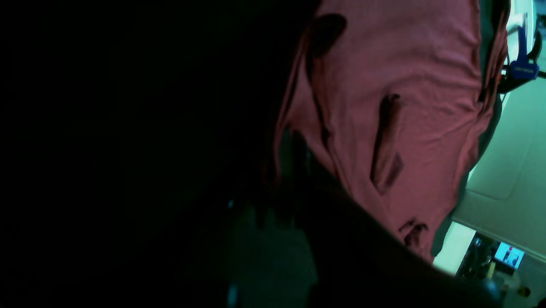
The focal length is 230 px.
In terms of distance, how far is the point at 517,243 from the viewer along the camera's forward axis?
608 millimetres

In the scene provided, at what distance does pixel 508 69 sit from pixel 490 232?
1.456 ft

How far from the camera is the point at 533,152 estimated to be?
2.187 feet

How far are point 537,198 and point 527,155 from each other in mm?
132

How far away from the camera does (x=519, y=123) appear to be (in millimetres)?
716

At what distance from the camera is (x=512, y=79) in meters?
0.52

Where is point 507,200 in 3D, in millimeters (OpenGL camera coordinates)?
(665, -126, -658)

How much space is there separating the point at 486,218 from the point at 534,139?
0.911 feet

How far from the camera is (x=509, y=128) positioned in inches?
28.52

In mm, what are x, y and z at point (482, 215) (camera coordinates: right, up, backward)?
(610, -173, -680)

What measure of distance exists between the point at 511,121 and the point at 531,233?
1.155ft

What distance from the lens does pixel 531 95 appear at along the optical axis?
28.59 inches

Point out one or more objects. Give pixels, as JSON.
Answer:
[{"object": "rumpled T-shirt", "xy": [409, 112]}]

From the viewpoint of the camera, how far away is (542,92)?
71.3 cm

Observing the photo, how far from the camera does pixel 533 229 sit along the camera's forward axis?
1.974ft
